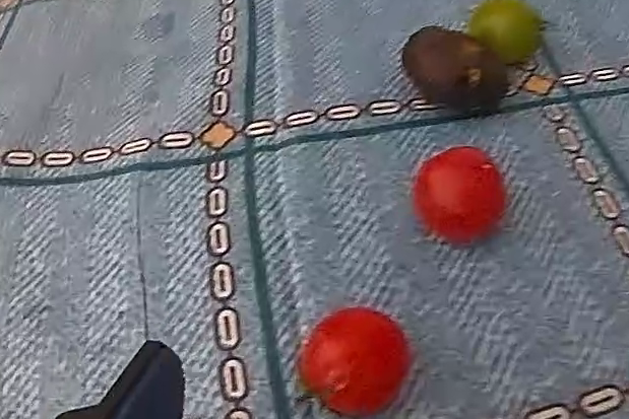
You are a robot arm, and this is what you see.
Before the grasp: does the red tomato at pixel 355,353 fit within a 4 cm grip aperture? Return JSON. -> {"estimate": true}
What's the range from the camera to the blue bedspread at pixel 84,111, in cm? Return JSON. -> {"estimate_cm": 23}
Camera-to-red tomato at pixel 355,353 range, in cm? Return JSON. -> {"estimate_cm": 14}
